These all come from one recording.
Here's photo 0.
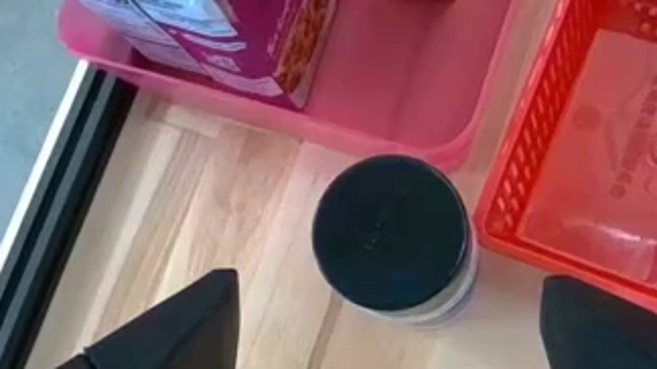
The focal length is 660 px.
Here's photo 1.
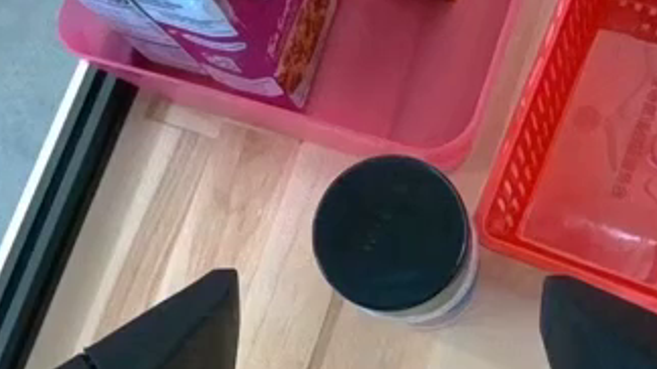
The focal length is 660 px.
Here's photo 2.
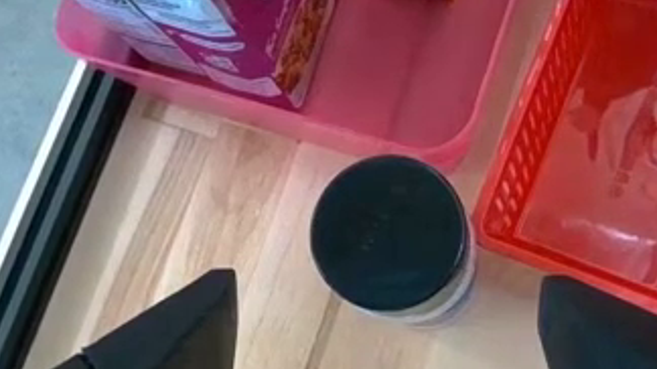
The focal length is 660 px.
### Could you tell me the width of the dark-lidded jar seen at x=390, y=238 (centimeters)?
4.5

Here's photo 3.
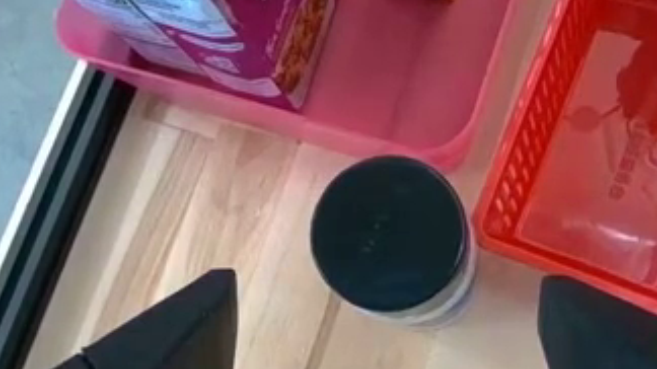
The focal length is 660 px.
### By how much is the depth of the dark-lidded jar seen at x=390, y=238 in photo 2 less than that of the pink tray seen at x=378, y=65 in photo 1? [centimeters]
13.3

